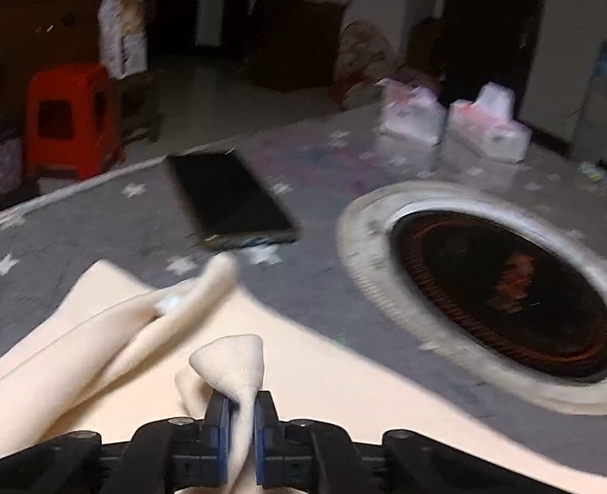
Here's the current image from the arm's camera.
depth at the point at 113,392: 186 mm.
round inset burner pixel: 503,294
